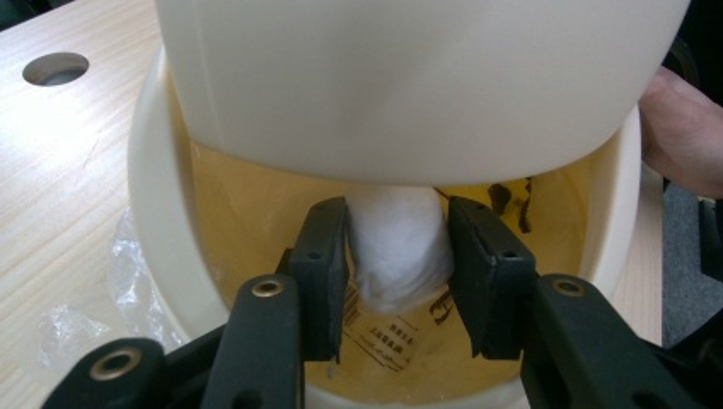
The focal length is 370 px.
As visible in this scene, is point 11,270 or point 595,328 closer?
point 595,328

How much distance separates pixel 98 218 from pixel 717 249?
65.85 inches

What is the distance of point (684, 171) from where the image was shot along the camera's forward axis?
256 millimetres

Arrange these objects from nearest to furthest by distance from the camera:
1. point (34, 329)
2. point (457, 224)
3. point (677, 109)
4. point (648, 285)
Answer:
1. point (457, 224)
2. point (34, 329)
3. point (677, 109)
4. point (648, 285)

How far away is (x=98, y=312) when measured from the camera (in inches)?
8.33

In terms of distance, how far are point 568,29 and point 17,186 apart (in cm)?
33.4

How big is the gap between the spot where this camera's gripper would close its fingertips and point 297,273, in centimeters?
4.6

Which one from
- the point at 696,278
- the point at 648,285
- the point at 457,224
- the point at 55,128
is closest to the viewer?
the point at 457,224

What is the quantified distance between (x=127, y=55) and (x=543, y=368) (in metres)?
0.42

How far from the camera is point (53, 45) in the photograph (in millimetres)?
346

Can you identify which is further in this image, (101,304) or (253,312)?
(101,304)

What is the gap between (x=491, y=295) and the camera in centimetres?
7.6

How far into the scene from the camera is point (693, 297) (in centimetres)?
110.4

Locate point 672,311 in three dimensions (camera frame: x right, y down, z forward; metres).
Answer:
(0.906, 0.310, 1.070)

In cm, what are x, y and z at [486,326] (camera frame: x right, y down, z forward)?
(2.7, 2.6, 7.8)

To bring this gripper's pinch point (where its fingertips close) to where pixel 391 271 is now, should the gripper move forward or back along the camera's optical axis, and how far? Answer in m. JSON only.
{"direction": "back", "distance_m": 0.020}

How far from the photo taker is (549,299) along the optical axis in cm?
6.7

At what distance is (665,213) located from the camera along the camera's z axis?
1281 mm

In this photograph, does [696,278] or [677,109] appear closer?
[677,109]

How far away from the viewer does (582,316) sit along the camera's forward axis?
0.06 metres

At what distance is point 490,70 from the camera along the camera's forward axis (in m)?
0.07

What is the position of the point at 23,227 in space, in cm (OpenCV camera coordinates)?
(-21.9, 1.5, 23.7)

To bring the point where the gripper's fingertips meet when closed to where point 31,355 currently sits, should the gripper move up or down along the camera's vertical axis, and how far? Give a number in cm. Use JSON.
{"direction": "down", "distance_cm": 7.3}

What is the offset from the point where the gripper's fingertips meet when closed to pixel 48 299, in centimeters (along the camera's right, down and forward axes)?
(-19.1, 4.7, 10.0)

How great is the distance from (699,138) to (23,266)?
0.42 metres
